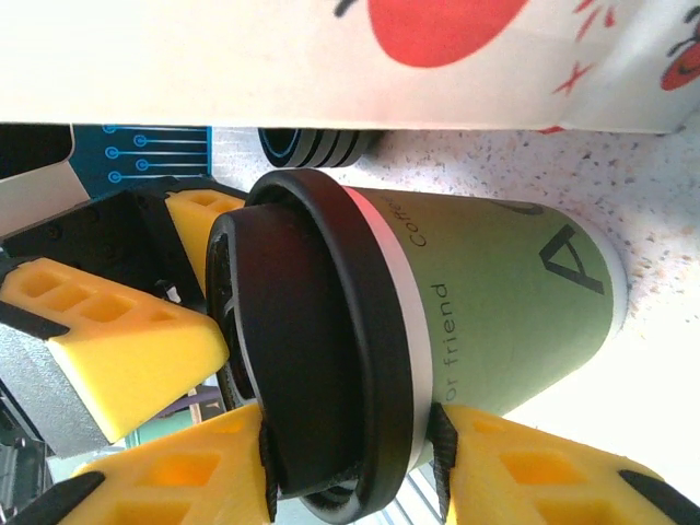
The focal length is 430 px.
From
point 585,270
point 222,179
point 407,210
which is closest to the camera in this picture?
point 407,210

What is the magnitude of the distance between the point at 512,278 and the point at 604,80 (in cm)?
5.0

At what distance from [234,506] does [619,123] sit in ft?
0.415

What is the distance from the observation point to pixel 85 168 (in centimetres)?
61.5

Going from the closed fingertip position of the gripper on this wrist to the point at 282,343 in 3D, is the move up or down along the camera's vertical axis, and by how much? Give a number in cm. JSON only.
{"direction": "up", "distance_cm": 2.0}

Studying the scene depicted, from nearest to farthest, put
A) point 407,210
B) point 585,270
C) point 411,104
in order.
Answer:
point 411,104, point 407,210, point 585,270

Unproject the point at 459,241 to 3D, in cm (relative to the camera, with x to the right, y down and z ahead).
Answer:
(2.6, -0.6, 10.4)

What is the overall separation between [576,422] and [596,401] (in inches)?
0.53

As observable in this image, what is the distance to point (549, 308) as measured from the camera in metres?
0.114

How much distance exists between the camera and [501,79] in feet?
0.270

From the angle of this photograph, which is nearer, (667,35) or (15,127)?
(667,35)

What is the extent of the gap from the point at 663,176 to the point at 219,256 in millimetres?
134

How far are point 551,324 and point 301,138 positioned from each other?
15.2 centimetres

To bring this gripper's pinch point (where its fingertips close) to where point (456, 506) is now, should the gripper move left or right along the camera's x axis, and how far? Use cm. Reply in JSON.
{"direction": "right", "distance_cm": 1.8}

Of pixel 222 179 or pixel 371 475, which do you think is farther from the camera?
pixel 222 179

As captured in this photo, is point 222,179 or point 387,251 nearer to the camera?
point 387,251

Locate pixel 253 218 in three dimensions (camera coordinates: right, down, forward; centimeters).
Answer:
(-2.1, -1.1, 9.3)

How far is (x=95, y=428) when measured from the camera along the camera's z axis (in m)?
0.113

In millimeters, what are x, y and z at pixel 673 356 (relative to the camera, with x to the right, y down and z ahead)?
(100, 28, 132)

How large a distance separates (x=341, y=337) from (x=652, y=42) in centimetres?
9.3

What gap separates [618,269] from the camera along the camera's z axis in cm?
14.0

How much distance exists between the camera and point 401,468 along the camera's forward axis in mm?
85

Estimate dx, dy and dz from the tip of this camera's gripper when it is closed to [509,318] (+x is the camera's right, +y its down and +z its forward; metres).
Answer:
(0.037, -0.022, 0.011)

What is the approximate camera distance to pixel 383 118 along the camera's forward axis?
7.7 cm

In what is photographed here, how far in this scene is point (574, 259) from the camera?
0.127m

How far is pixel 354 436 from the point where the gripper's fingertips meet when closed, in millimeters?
9

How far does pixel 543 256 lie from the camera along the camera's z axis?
0.119m
